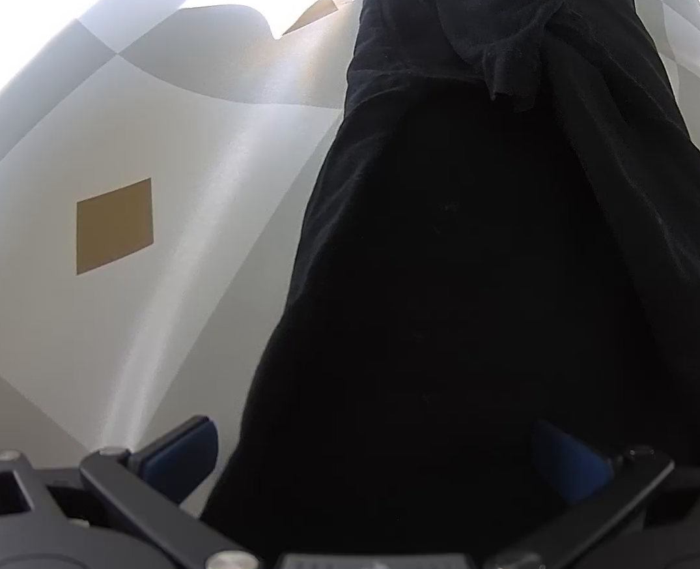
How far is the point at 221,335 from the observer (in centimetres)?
18.8

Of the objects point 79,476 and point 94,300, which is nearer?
point 79,476

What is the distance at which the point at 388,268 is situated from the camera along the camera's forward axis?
6.12 inches

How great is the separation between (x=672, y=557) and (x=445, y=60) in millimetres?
200

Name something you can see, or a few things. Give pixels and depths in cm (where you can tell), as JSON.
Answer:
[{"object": "sleeve", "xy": [488, 22]}, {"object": "black garment", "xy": [495, 250], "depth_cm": 15.7}, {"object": "desk", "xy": [39, 263], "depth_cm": 20.9}]

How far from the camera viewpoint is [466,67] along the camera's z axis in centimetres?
19.1

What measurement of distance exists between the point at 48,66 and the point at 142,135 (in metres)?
0.089

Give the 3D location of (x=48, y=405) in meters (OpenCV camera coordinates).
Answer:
(-0.135, 0.052, 0.182)

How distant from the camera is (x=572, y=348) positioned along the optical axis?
14.0cm

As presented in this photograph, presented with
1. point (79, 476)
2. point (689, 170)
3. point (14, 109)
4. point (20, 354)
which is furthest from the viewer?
point (14, 109)

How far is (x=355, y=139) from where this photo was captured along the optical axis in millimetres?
176

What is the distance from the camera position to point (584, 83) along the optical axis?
0.168 metres

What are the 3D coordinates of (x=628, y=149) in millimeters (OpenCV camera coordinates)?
(104, -52, 158)

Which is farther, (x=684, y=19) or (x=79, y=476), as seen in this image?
(x=684, y=19)

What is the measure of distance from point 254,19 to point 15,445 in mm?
295

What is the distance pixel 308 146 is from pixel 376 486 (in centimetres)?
15.7

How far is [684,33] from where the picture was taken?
344mm

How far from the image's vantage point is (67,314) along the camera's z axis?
0.203m
